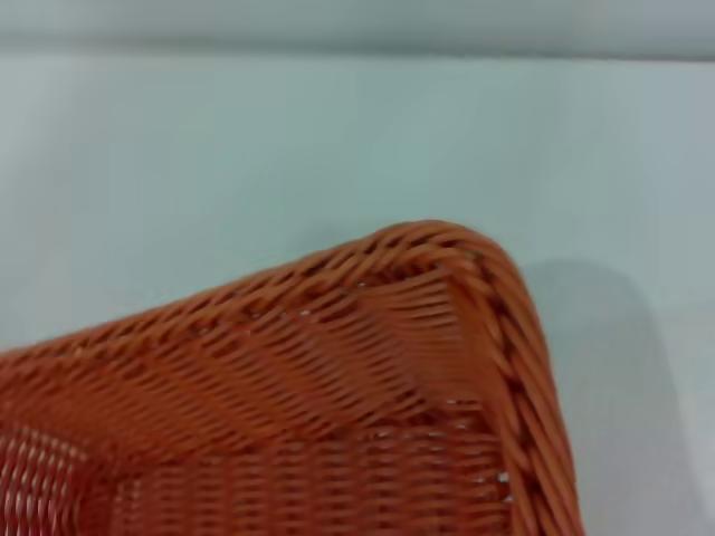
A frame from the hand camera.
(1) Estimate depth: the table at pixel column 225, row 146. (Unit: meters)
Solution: Its depth is about 0.412m.
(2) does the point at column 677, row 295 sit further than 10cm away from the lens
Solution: Yes
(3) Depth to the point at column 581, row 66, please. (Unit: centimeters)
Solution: About 37.1cm.
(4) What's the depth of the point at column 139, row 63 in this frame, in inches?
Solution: Depth: 18.5in.
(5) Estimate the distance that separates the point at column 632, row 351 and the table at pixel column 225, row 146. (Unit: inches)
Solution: About 10.1in apart.
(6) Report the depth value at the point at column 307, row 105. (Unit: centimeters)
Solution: The depth is 41.1cm.
